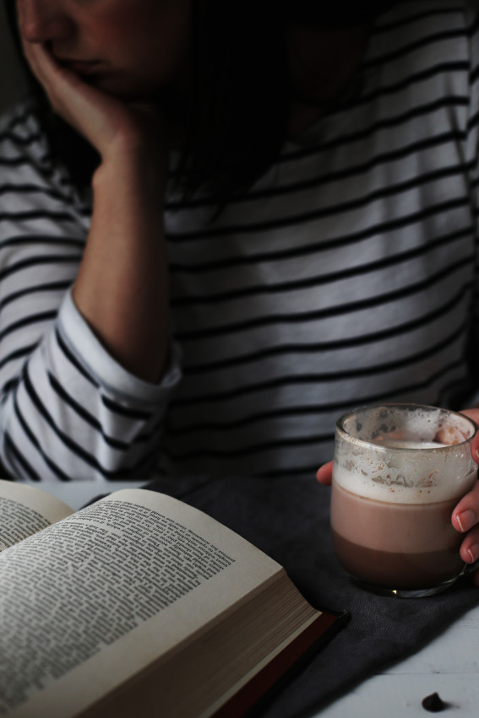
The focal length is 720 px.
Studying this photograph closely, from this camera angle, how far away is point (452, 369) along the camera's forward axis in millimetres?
1099

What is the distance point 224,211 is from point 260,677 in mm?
708

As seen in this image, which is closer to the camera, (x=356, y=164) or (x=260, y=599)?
(x=260, y=599)

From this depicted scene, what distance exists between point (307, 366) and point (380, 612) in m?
0.53

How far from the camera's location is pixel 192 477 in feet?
2.59

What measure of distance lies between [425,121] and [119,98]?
1.42 feet

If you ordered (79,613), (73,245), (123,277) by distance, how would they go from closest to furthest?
(79,613) → (123,277) → (73,245)

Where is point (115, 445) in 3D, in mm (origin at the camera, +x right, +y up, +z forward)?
(-158, -109, 919)

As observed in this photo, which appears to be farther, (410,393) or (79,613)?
(410,393)

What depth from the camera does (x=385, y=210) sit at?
3.39ft

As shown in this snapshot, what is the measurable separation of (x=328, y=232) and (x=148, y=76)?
1.06ft

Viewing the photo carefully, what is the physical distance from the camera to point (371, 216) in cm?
103

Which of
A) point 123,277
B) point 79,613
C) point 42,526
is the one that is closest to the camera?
point 79,613

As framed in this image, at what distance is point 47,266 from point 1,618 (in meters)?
0.65

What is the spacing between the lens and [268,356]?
1.06 meters

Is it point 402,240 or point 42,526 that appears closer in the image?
point 42,526

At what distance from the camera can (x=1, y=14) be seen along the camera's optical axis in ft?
4.21

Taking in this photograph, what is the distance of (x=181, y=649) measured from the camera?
1.52 feet

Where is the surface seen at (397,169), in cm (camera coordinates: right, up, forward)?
(23, 27, 104)

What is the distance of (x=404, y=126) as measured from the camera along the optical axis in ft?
3.40

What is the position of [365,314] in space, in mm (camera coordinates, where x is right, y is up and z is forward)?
(180, 64, 1034)

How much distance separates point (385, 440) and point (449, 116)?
1.91 feet

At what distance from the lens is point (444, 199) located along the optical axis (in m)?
1.04
